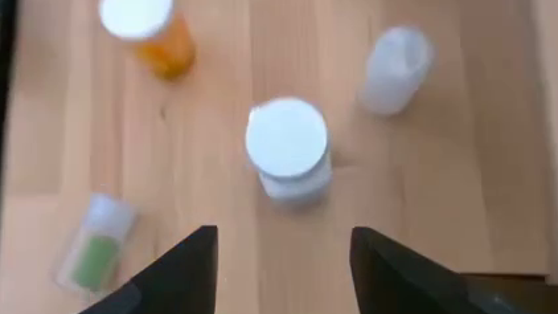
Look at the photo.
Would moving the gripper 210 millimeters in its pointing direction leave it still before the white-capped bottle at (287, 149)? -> No
